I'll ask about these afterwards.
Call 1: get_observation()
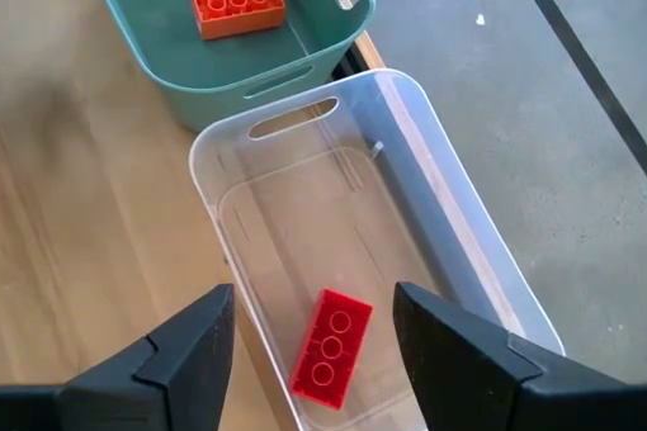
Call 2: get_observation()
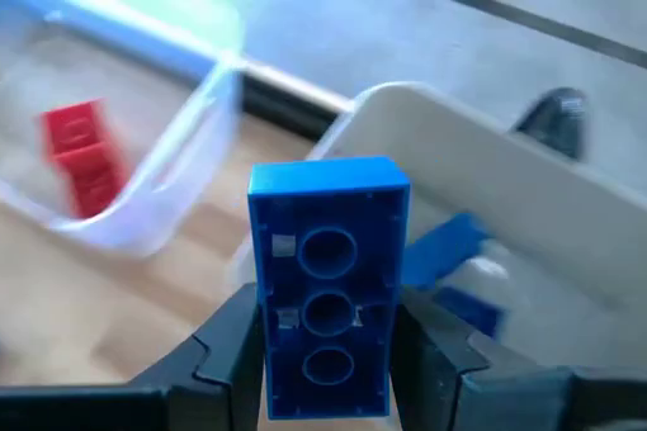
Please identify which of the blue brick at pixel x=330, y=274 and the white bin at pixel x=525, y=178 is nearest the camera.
the blue brick

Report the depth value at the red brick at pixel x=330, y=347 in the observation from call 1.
approximately 0.25 m

